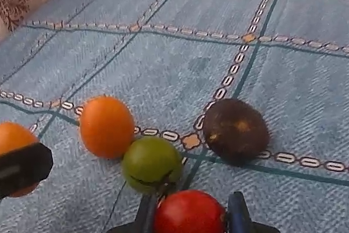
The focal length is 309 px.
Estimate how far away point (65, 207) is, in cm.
18.4
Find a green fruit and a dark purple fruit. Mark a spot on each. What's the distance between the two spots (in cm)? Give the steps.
Green fruit: at (152, 165), depth ≈ 16.8 cm
Dark purple fruit: at (237, 132), depth ≈ 17.8 cm
Gap in the image plane ≈ 5.1 cm
Depth gap = 17.8 − 16.8 = 1.0 cm
Distance = √(gap in the image plane² + depth gap²) = √(5.1² + 1.0²) = 5.2 cm
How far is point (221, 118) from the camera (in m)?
0.18
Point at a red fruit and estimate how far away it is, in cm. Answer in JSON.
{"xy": [190, 228], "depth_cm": 10.6}
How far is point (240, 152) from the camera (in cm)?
17.7
